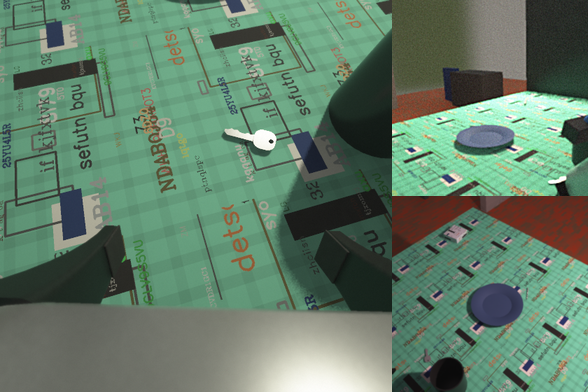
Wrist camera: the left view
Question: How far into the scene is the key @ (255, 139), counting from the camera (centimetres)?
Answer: It's roughly 15.4 centimetres from the lens.

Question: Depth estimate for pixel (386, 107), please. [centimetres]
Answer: 12.3 centimetres or so.

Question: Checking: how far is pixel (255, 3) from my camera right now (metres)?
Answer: The camera is 0.206 metres from pixel (255, 3).

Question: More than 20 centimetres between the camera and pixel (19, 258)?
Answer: no

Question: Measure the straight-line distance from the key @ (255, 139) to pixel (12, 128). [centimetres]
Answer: I get 20.6 centimetres.

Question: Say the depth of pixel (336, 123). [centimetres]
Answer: The depth is 15.8 centimetres.

